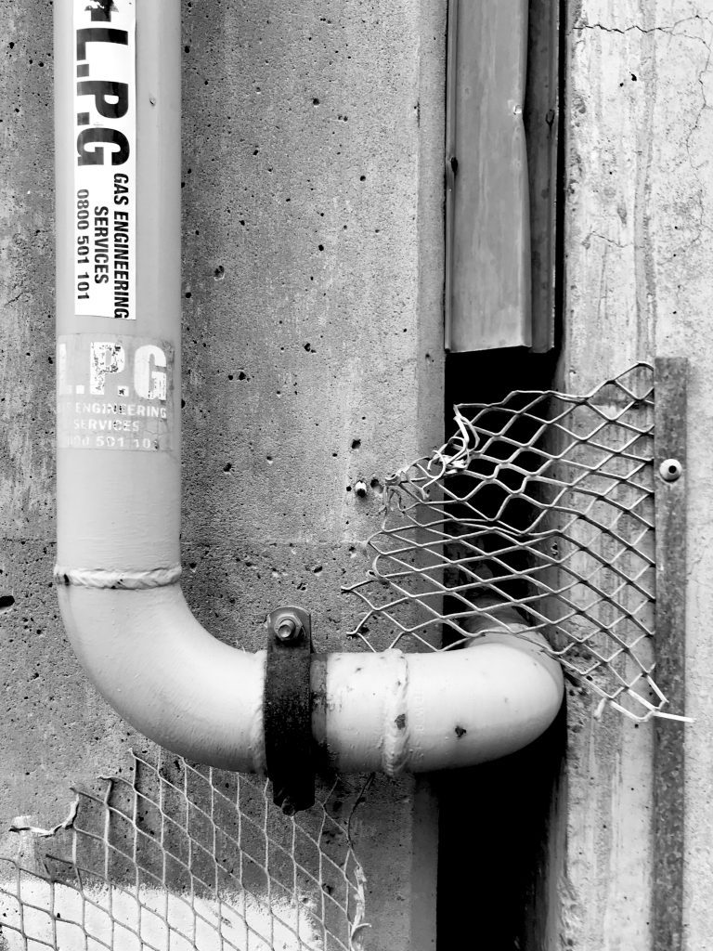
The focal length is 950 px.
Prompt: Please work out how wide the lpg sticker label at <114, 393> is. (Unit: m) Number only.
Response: 0.068

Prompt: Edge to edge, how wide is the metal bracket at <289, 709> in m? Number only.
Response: 0.023

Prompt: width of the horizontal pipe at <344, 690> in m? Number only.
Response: 0.062

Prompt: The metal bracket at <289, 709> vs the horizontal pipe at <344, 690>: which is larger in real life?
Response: horizontal pipe

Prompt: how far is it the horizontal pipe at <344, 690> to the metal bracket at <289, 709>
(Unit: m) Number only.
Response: 0.028

